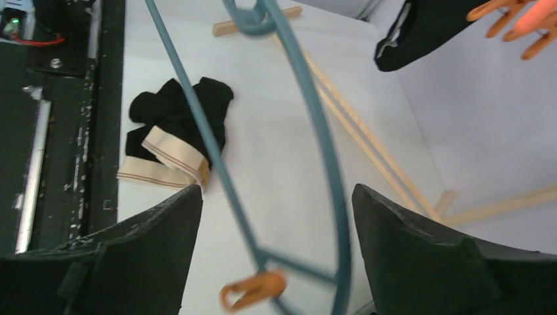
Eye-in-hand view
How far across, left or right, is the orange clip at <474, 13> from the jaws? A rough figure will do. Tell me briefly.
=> Just about 23 centimetres to the right.
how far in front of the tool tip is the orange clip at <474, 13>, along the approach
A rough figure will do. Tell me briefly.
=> Around 26 centimetres to go.
